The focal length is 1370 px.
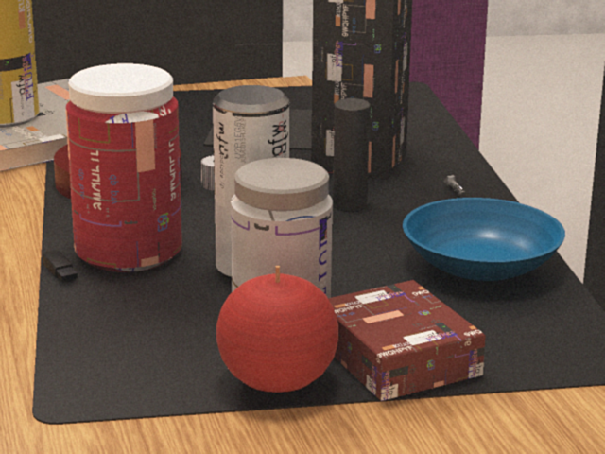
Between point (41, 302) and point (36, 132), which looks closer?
point (41, 302)

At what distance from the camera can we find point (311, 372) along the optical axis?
2.682 feet

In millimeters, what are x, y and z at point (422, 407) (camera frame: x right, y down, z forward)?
(72, 109, 829)

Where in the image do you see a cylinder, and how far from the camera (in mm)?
(351, 154), 1085 mm

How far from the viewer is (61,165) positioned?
112.8 centimetres

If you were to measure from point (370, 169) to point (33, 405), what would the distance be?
17.30 inches

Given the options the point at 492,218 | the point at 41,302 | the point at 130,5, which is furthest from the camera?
the point at 130,5

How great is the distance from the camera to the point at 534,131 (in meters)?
3.543

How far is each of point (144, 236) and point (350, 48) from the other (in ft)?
0.870

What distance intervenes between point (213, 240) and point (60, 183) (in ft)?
0.532

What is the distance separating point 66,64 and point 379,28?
0.513 metres

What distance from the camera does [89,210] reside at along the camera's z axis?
980mm

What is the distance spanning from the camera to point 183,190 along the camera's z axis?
45.09 inches

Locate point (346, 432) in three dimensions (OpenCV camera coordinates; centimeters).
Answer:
(2.6, 12.0, 80.2)

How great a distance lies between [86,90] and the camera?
949 millimetres

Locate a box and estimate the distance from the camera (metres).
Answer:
(405, 340), 0.840 metres

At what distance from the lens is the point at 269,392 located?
33.12 inches

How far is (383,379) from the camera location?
0.826m

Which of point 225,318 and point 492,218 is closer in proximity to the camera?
point 225,318
